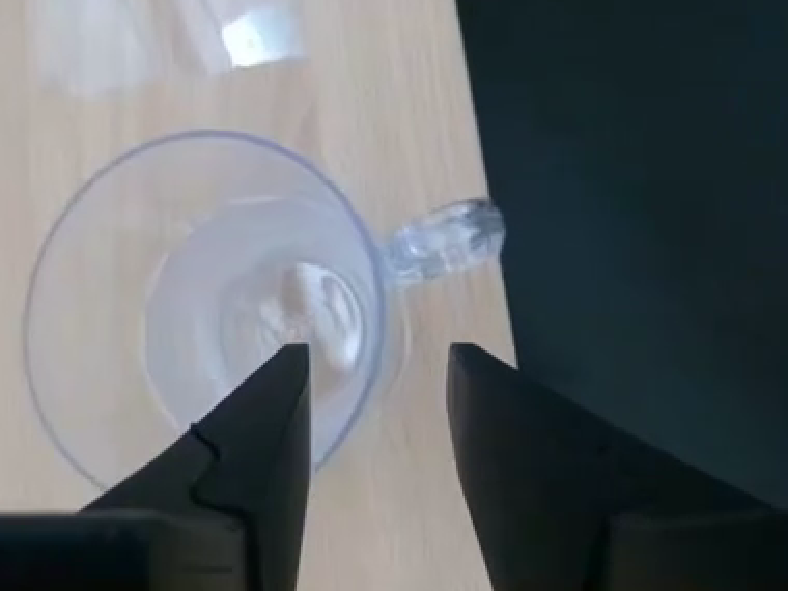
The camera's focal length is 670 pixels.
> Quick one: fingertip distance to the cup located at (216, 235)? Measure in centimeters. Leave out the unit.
10.7
